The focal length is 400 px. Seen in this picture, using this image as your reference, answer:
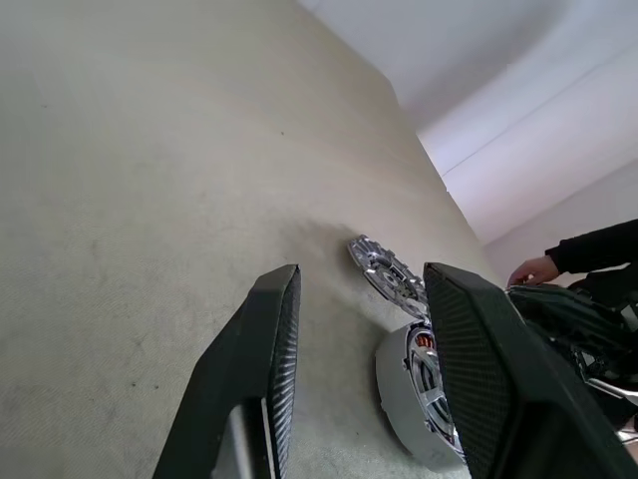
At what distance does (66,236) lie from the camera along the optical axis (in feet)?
0.52

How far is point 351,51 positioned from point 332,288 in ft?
2.34

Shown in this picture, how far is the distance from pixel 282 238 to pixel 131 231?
10.5cm

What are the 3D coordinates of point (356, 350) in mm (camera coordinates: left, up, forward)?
(-25, -72, 259)

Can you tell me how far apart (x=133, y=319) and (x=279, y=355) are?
0.370 ft

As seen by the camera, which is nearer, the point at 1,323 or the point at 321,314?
the point at 1,323

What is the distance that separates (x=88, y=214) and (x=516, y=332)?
0.575ft

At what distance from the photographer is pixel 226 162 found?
10.66 inches

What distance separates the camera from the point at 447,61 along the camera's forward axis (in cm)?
91.7

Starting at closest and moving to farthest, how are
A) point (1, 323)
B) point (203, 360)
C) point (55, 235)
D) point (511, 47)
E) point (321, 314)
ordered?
point (203, 360) < point (1, 323) < point (55, 235) < point (321, 314) < point (511, 47)

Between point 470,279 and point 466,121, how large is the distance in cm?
108.9

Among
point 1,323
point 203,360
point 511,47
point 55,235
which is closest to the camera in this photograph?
point 203,360

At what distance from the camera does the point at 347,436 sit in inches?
8.29

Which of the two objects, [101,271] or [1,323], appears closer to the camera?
[1,323]

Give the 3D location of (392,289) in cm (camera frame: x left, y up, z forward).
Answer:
(-5.5, -3.7, 29.6)

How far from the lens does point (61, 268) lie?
0.494 ft

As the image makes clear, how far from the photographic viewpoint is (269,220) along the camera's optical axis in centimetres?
26.9

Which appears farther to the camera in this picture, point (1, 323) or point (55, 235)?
point (55, 235)

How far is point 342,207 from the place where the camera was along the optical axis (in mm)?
364

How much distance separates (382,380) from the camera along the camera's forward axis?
0.807 feet

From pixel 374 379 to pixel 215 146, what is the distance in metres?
0.19

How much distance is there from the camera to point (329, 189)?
36.5 cm

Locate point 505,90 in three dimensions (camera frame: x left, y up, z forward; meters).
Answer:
(-0.476, 0.384, 0.992)
